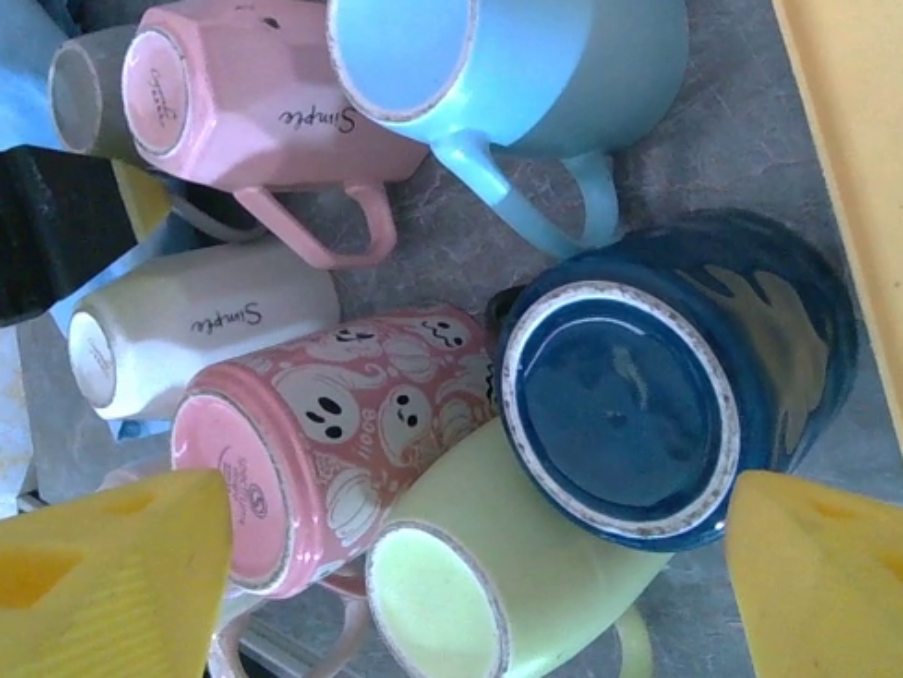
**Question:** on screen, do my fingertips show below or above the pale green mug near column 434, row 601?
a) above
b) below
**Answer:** a

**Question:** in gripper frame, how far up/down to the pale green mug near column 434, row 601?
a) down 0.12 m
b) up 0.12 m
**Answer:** a

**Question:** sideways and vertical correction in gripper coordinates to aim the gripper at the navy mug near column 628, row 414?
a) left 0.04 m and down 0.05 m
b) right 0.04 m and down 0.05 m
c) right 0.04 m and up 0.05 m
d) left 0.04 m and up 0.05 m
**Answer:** b

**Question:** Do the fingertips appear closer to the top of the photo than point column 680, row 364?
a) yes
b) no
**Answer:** b

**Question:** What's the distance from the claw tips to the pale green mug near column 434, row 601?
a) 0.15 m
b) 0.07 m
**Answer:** a

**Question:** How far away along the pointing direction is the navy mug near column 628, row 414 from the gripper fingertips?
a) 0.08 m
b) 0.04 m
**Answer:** a

